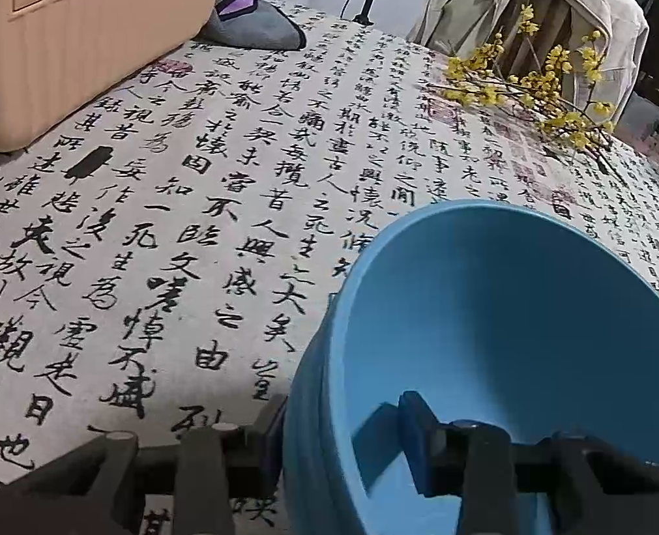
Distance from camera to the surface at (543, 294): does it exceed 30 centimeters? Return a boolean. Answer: False
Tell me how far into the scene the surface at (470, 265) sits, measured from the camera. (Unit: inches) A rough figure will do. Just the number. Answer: 7
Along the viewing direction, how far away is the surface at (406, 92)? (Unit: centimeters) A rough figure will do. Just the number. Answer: 52
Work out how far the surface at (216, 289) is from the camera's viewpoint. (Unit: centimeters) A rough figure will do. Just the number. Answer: 25
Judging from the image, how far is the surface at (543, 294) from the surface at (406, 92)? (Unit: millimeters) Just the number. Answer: 396
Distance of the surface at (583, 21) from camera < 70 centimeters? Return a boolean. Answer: False
